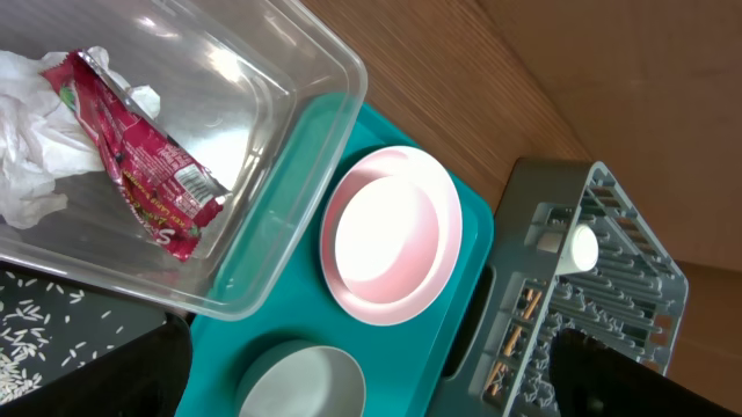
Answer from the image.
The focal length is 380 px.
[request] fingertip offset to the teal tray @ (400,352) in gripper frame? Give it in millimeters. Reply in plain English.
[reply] For the jaws to reach the teal tray @ (400,352), they need to travel 32 millimeters to the right, 269 millimeters down and 248 millimeters forward.
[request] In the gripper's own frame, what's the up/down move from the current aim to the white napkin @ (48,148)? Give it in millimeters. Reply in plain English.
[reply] In the tool frame, the up-or-down offset from the tool line to the white napkin @ (48,148) is 9 millimeters up.
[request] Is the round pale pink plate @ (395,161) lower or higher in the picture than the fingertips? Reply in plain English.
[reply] In the picture, the round pale pink plate @ (395,161) appears higher than the fingertips.
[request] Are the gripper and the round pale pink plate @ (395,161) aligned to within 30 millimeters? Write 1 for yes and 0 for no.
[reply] 0
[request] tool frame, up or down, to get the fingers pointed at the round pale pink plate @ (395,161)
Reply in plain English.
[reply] In the tool frame, the vertical direction toward the round pale pink plate @ (395,161) is down.
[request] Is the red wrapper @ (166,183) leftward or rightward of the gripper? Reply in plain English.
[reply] The red wrapper @ (166,183) is positioned to the gripper's left.
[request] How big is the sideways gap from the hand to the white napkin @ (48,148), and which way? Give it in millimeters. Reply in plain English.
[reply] The arm's lateral step to align the jaws with the white napkin @ (48,148) is 187 millimeters to the left.
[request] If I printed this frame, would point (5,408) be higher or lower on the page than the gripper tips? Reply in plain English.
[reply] Point (5,408) is lower in the frame.
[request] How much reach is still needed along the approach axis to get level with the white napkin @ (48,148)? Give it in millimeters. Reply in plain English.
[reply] Ignoring sideways offset, the white napkin @ (48,148) is ahead of the fingertips along the approach axis by 137 millimeters.
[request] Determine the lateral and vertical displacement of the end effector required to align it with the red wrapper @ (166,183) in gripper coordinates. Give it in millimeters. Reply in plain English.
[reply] To center the red wrapper @ (166,183) on the tool axis, the gripper moves 143 millimeters to the left and 26 millimeters down.
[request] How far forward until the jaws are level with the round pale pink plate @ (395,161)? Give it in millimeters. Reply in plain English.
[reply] The remaining forward travel before the fingers are even with the round pale pink plate @ (395,161) is 298 millimeters.
